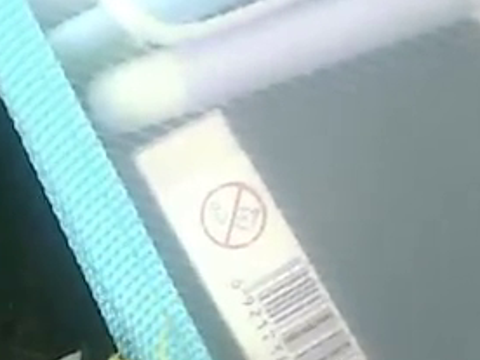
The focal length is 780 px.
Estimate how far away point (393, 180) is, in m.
0.16
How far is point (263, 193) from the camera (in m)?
0.16
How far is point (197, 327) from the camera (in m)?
0.15
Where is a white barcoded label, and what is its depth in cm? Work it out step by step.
Position in the image: (268, 293)
Endpoints: (229, 326), (317, 275)
Apparent size = √((317 - 229)² + (326 - 275)²) = 102 px
Real size ≈ 2.0 cm
Distance from the camera = focal length × real size / apparent size = 780 × 2.0 / 102 = 15.3 cm
